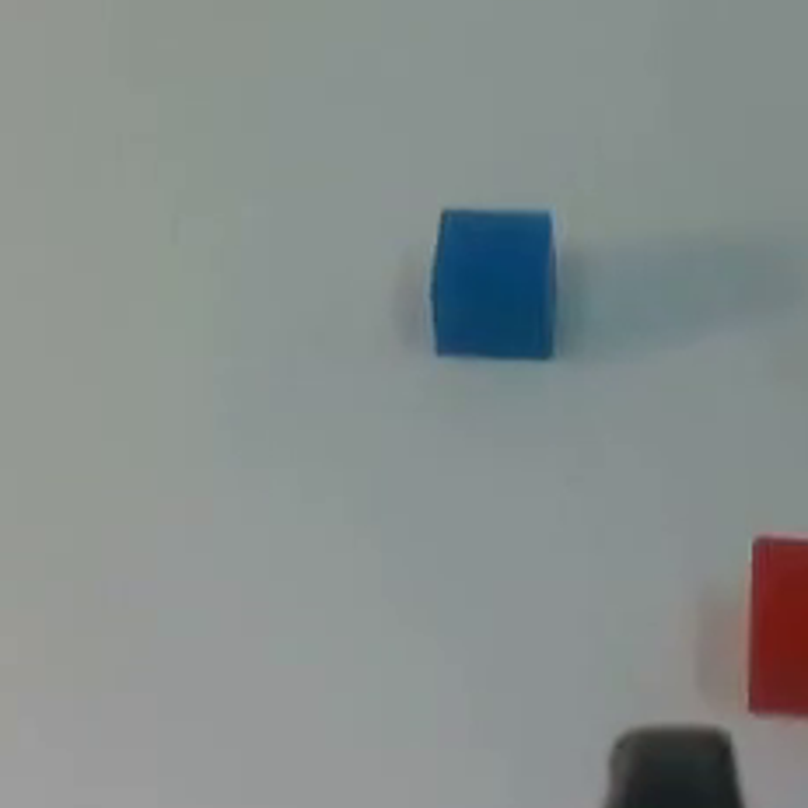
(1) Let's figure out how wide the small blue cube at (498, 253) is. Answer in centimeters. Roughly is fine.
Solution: 3
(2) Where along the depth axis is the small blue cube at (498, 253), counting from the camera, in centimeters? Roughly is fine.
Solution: 54
